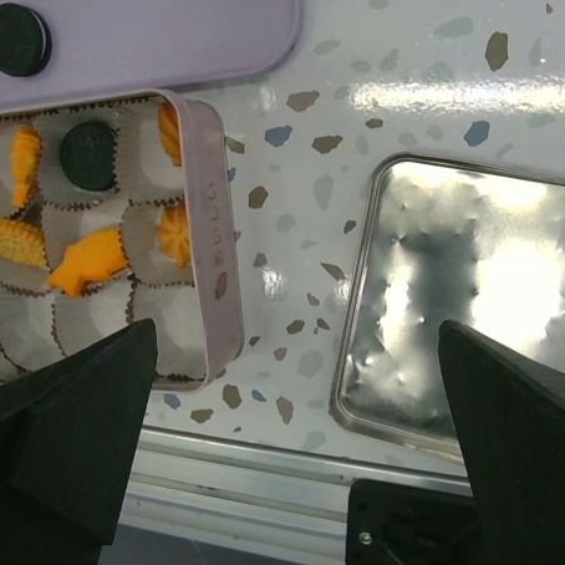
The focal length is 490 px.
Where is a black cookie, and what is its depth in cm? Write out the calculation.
Location: (15, 32)
Opposite edges: (17, 5), (17, 76)
Apparent span = 76 - 5 = 71 px
Real span ≈ 4.6 cm
Distance = focal length × real span / apparent span = 490 × 4.6 / 71 = 31.7 cm
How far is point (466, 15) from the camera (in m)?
0.274
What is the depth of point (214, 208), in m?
0.306
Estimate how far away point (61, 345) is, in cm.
34.4
